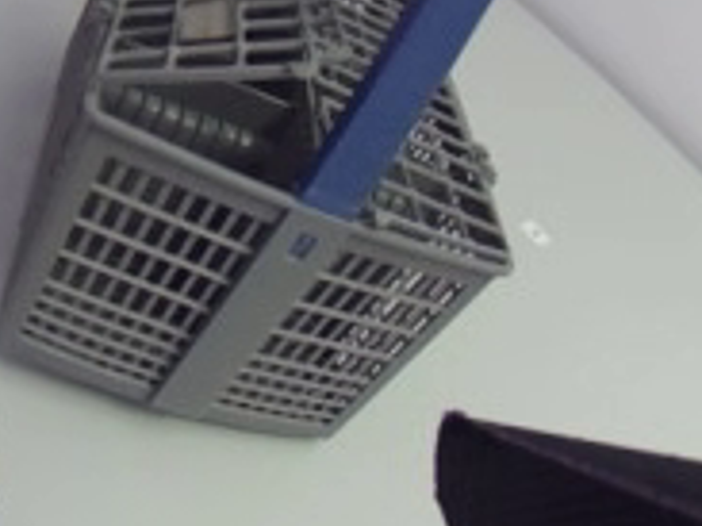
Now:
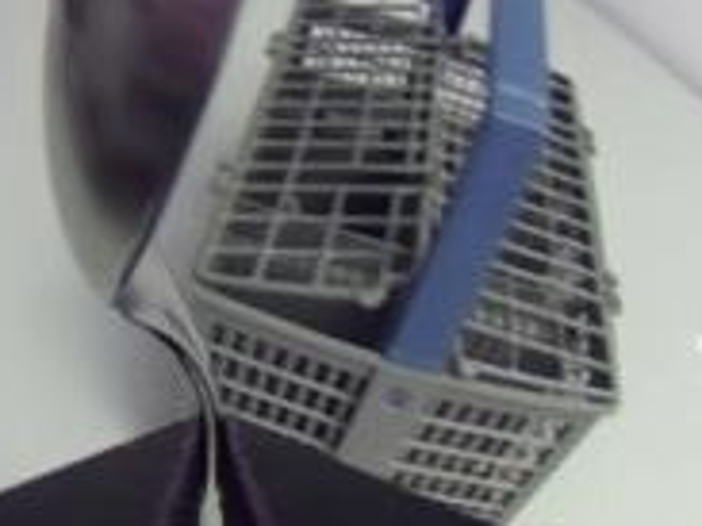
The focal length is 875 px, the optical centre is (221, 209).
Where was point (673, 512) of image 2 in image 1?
[504, 379]
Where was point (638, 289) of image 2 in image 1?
hidden
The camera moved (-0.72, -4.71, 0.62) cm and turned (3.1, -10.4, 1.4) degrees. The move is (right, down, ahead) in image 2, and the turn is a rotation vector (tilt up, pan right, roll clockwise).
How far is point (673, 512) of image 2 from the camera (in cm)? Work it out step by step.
Same point in image 1: (504, 379)
Lens distortion: too large to triangulate
Depth ≈ 37.2 cm
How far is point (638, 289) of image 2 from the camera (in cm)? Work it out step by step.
Same point in image 1: hidden, so can't triangulate
Depth ≈ 49.2 cm
